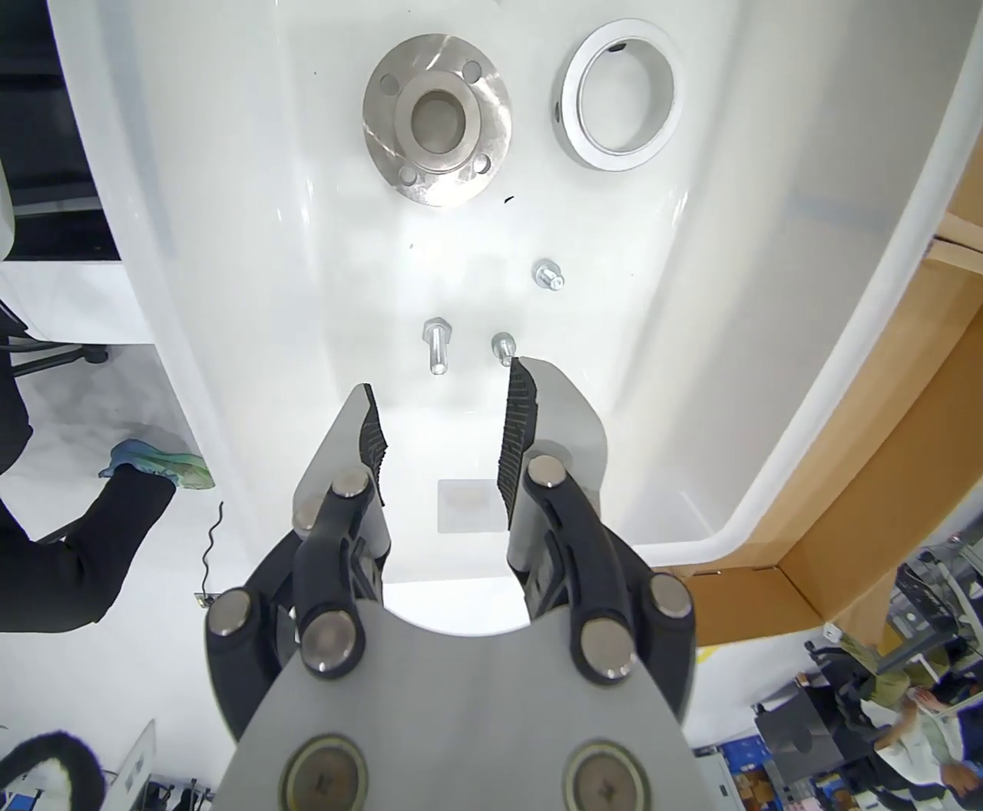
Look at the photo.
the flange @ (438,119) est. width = 5.5 cm
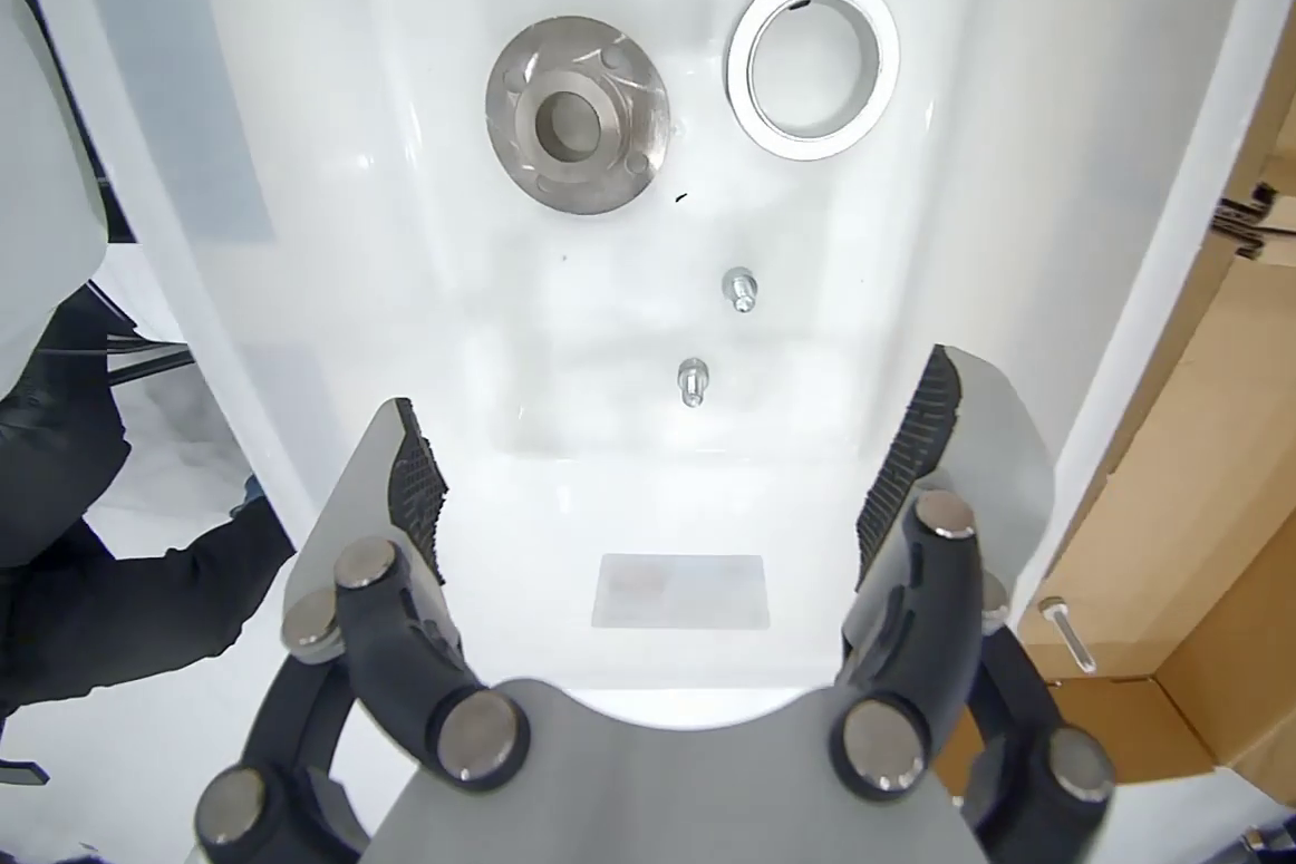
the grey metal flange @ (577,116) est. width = 5.4 cm
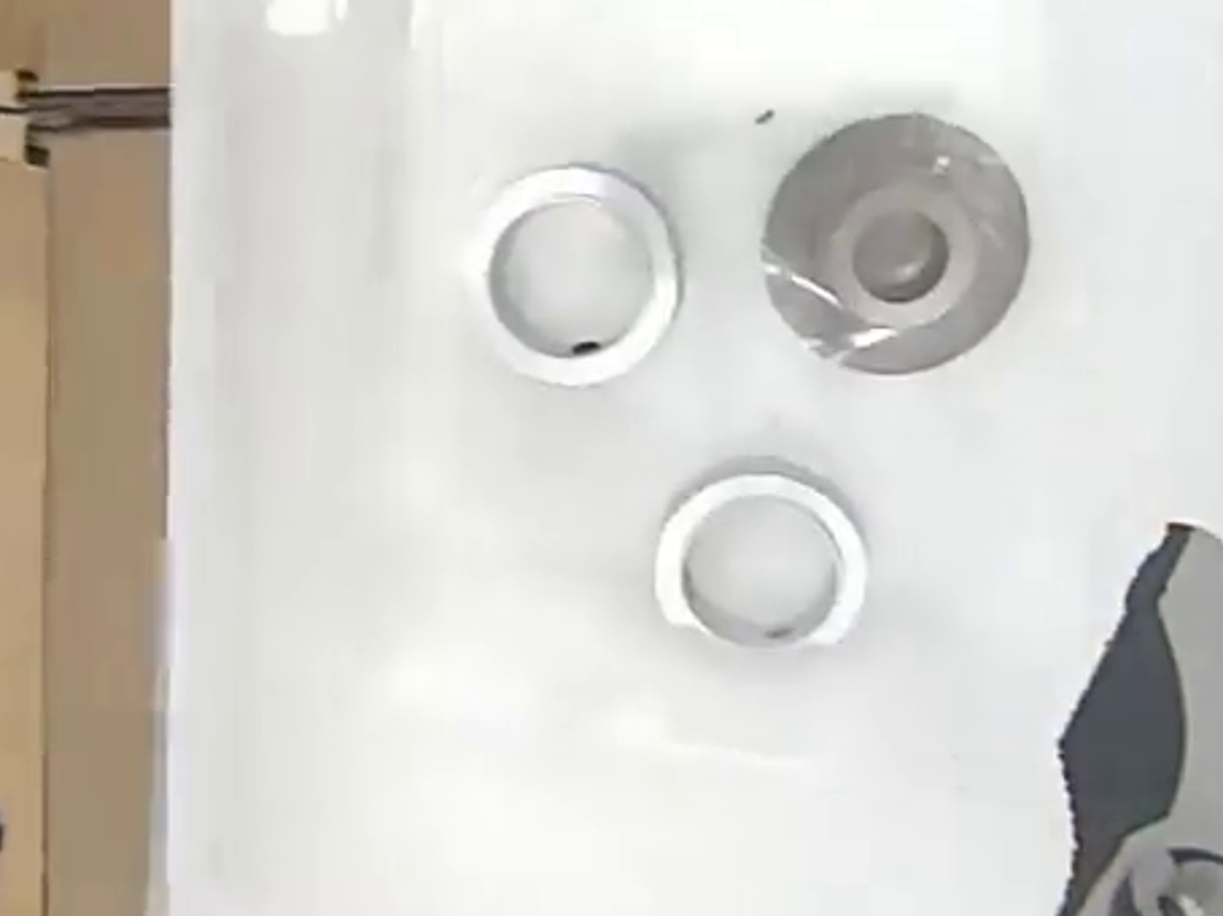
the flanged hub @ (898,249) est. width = 5.4 cm
